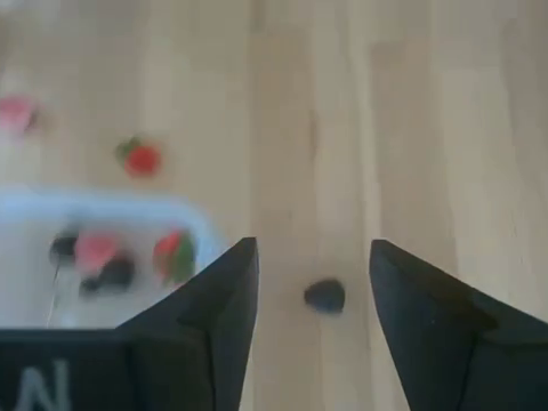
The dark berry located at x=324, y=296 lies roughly 0.149 metres from the fingertips.
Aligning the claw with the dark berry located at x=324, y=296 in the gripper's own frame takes 0.019 metres right and 0.090 metres down.
